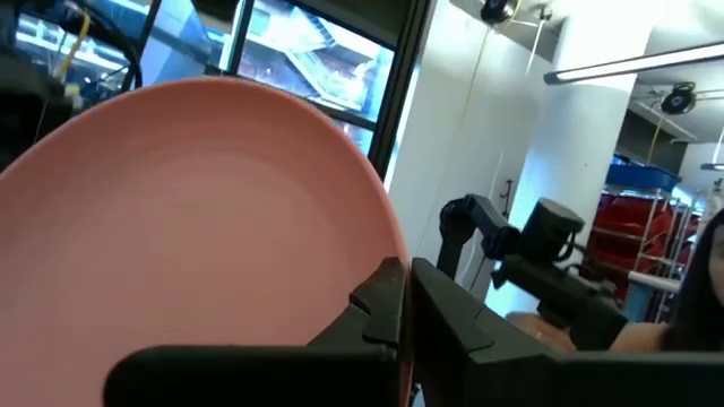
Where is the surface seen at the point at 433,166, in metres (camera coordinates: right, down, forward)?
(0.562, -0.330, 3.014)

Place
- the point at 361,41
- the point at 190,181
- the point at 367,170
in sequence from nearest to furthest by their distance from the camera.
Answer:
the point at 367,170
the point at 190,181
the point at 361,41

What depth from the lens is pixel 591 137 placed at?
8.573 ft

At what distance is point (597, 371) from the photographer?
0.03 m

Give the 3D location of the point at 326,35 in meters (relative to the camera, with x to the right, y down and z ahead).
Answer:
(-0.325, -1.427, 3.036)

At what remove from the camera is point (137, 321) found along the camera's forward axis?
145 millimetres

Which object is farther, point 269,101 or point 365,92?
point 365,92

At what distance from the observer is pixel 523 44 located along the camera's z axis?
303.5 cm

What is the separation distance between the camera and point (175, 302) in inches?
5.72

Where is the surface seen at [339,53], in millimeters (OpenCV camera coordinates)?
(-216, -1297, 3089)

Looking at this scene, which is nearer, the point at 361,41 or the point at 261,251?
the point at 261,251

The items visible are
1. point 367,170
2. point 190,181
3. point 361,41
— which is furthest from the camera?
point 361,41

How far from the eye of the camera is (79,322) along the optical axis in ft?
0.47

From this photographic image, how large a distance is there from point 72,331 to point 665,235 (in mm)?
3908

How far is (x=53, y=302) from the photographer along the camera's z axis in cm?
14.3

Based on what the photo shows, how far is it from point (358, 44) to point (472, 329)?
3.37 m

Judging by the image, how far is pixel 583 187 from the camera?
2.63m

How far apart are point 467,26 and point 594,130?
1.25m

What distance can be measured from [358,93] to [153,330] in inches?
126.78

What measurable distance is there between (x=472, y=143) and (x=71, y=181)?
3.15 m

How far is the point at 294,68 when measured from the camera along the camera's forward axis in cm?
301.5

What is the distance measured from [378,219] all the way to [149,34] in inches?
35.14
